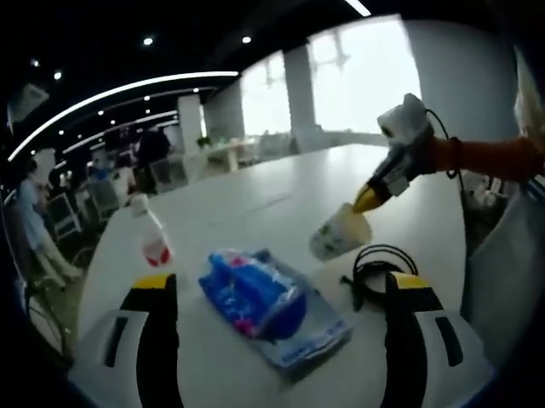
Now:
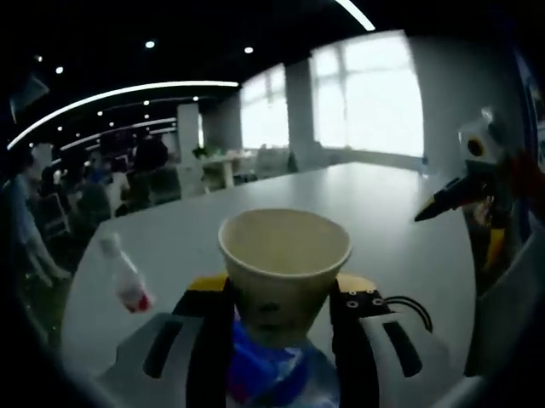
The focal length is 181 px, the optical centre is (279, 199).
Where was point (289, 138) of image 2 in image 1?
[290, 123]
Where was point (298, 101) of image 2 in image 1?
[298, 87]
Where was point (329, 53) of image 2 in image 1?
[327, 39]
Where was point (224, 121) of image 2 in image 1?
[225, 111]
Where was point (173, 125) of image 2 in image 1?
[174, 118]
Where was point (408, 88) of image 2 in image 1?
[405, 71]
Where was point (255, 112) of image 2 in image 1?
[256, 99]
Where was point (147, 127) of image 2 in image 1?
[149, 122]
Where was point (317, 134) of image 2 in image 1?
[317, 118]
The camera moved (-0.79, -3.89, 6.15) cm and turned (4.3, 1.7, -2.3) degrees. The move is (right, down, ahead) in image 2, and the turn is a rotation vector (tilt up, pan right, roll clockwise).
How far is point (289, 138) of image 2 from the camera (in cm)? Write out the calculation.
Match in image 1: (290, 123)
Lens distortion: small
With the camera's turn undone = (290, 123) rotated by (-4.3, -1.7, 2.3) degrees = (287, 139)
Shift in x = 287 - 289 = -2 px, too small to triangulate
Depth by eye ≈ 325.0 cm
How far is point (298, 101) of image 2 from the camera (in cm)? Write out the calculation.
Match in image 1: (298, 87)
Lens distortion: too large to triangulate
Depth by eye ≈ 284.7 cm
